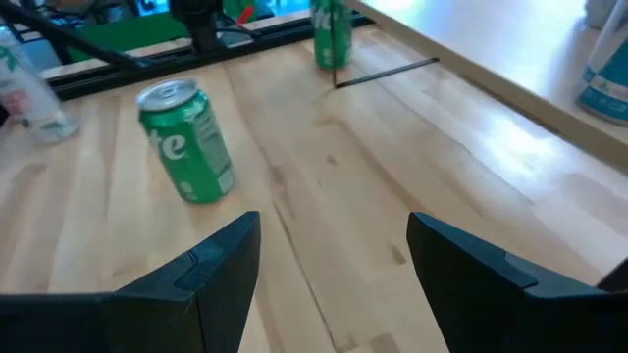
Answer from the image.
Which side of the fingers is the green can at <178, 119> on, and how far over? Answer in inches. No need to be exact. Answer in JSON. Count right as positive. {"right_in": -5}
The green can at <178, 119>: how far in front of the fingers, along the direction the hand points? Answer in inches. No need to be exact. Answer in JSON. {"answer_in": 7}
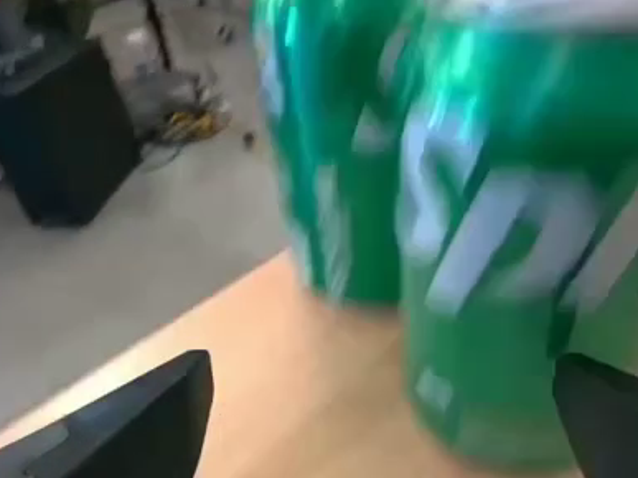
Which side of the fingers is the green can at <589, 71> on, and how far over? Answer in inches. No need to be exact. Answer in JSON. Count right as positive. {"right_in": 1}
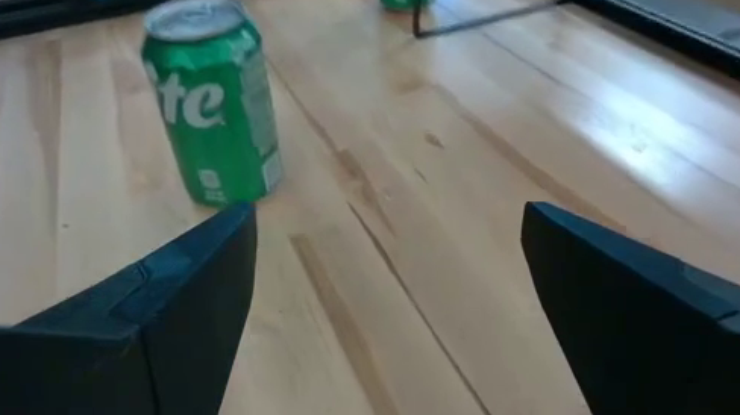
Which side of the fingers is the green can at <202, 43> on, and how far over? Answer in inches. No need to be exact. Answer in JSON. Use signs: + is right. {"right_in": -4}
